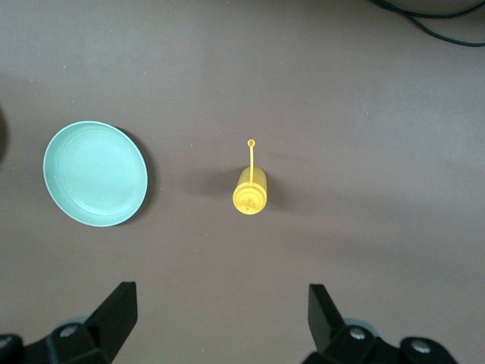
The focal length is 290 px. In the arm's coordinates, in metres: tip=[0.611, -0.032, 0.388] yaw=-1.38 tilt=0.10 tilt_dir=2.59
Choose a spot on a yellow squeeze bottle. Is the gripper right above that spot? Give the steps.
Yellow squeeze bottle: pixel (250, 196)
Going straight down, the gripper lands at: (246, 194)
Error right in the picture ≈ 0.006 m
Error up in the picture ≈ -0.002 m
Picture right, in the arm's axes = (cos(yaw), sin(yaw)) = (cos(-1.38), sin(-1.38)) = (0.190, -0.982)
Picture up, in the arm's axes = (-sin(yaw), cos(yaw)) = (0.982, 0.190)
Move = error right × picture right + error up × picture up = 0.006 × (0.190, -0.982) + (-0.002) × (0.982, 0.190) = (-0.001, -0.006) m
New position = tip + move = (0.611, -0.032) + (-0.001, -0.006) = (0.610, -0.038) m
Distance to move = √((-0.001)² + (-0.006)²) = 0.006 m
Lined up (within 0.02 m)? 0.006 < 0.02, so yes
